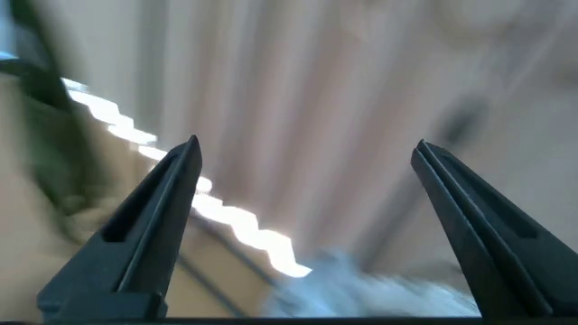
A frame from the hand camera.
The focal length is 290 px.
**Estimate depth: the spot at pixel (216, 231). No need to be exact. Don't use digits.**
one hundred five centimetres

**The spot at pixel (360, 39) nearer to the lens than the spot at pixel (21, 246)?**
yes

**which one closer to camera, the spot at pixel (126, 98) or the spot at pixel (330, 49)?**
the spot at pixel (330, 49)

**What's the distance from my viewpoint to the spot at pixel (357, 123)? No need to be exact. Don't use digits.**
seventy-two centimetres

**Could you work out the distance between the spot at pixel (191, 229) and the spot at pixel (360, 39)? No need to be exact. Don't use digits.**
eighty-three centimetres

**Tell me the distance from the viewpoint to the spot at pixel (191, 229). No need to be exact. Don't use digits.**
one hundred five centimetres

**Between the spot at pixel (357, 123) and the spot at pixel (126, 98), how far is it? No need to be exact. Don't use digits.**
eighty-eight centimetres

